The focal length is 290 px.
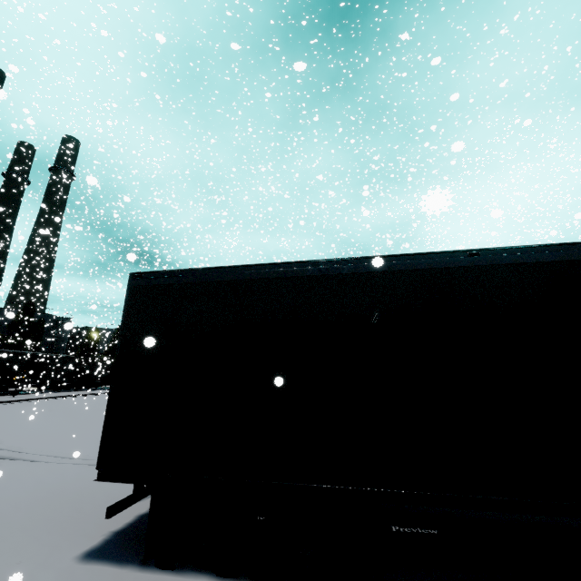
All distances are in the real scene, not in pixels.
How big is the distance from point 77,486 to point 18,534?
6.43 ft

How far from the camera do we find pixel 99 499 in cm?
524

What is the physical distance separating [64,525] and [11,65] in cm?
774

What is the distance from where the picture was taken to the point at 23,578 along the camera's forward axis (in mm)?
3166

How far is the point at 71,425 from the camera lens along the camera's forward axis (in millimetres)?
14766

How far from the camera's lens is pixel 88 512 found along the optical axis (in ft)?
15.6

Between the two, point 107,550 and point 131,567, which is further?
point 107,550

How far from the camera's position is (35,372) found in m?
39.5

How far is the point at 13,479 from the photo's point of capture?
6.18m

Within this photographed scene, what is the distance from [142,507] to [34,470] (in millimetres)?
3964

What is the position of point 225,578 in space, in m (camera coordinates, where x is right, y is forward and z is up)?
(-0.71, 3.18, -3.15)

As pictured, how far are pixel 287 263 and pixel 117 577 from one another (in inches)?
162

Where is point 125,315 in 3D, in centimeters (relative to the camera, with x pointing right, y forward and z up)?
(-248, 438, -38)

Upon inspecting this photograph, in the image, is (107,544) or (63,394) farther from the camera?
(63,394)

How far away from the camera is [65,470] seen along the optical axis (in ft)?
22.4

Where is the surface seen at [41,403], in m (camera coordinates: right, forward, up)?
(-23.03, 26.84, -10.44)

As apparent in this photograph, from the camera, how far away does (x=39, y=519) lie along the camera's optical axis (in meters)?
4.49

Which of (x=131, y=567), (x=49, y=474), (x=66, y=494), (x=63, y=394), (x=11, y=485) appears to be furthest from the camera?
(x=63, y=394)

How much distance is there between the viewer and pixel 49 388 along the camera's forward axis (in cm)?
3978

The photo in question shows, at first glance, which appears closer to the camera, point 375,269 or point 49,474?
point 375,269

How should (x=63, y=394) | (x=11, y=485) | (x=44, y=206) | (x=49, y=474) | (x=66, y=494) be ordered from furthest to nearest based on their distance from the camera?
(x=63, y=394) > (x=44, y=206) > (x=49, y=474) > (x=11, y=485) > (x=66, y=494)

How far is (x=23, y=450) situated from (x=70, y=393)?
115 feet

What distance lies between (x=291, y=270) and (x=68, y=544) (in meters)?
4.69
